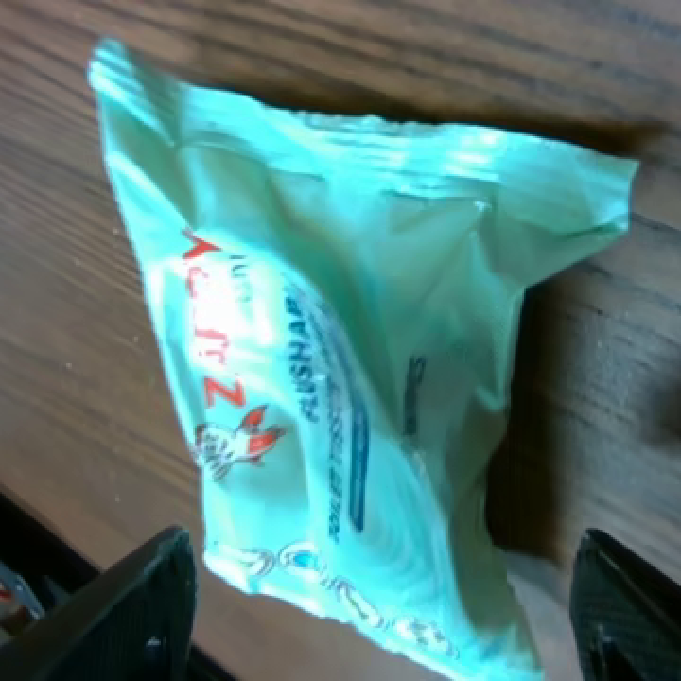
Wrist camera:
hand lined up w/ the teal plastic packet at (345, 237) to within 0.8 inches? Return a boolean. False
How far forward of the tool tip is the teal plastic packet, along the tool axis? Still 0.5 inches.
